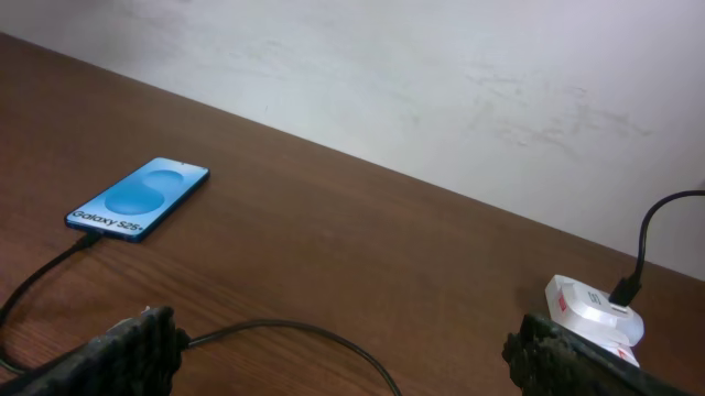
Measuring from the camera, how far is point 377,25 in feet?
1.831

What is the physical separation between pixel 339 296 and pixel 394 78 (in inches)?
15.10

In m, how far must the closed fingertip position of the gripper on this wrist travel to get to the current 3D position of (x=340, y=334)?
0.227

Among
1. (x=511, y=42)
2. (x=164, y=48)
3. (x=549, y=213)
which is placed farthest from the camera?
(x=164, y=48)

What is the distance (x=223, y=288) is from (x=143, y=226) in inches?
4.32

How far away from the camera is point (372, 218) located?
485 mm

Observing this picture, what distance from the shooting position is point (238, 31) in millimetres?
630

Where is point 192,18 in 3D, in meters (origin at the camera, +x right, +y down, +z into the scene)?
(-0.286, -0.326, 0.646)

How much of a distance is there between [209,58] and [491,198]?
57.3cm

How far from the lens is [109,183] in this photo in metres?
0.411

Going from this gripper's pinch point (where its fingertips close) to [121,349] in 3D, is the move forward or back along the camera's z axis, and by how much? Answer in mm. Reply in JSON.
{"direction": "back", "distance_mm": 22}

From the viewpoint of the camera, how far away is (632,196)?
1.789ft

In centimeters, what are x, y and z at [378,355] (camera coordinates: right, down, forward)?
(2.4, 13.3, 29.7)

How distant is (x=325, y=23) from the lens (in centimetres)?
58.0

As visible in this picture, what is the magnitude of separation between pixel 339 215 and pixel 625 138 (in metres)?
0.432

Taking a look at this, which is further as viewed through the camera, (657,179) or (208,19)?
(208,19)

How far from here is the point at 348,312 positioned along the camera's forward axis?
33.0cm

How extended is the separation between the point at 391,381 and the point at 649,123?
0.514 metres

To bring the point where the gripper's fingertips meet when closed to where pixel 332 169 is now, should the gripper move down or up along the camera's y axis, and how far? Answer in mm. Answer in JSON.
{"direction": "up", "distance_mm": 79}

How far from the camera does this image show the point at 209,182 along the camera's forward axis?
46.4 centimetres

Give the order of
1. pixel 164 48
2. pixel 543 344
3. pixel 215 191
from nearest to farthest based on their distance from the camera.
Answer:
pixel 543 344, pixel 215 191, pixel 164 48

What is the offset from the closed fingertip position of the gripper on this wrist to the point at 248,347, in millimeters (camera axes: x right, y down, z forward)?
(-78, 81, 180)

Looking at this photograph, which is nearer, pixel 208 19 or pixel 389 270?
pixel 389 270

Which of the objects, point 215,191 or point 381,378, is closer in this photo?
point 381,378

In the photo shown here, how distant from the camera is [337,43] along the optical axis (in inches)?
23.13

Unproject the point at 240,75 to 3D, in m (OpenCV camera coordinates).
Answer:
(-0.202, -0.226, 0.662)

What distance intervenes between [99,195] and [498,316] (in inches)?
17.37
